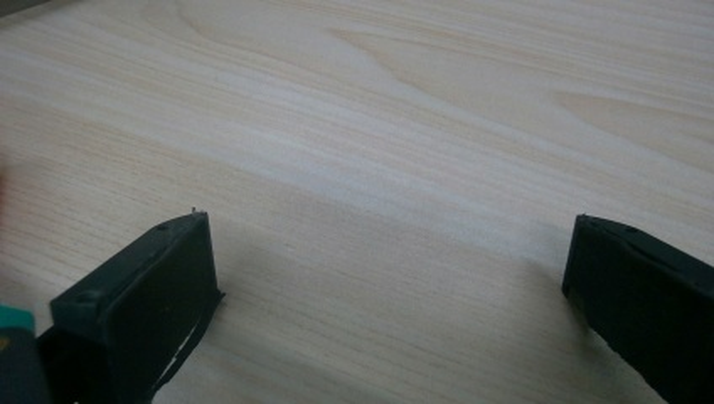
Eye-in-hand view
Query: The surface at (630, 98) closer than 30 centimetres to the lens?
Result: Yes.
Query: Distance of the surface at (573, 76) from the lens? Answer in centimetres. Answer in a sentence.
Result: The surface at (573, 76) has a depth from the camera of 13.3 centimetres.
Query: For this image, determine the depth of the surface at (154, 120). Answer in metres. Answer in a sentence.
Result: From the viewpoint of this photo, the surface at (154, 120) is 0.124 metres away.
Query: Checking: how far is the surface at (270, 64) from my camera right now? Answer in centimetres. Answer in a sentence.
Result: Along the camera's viewing axis, the surface at (270, 64) is 13.6 centimetres out.
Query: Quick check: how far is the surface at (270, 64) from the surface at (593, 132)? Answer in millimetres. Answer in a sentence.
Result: The surface at (593, 132) lies at a distance from the surface at (270, 64) of about 116 millimetres.
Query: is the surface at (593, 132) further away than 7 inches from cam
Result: No.
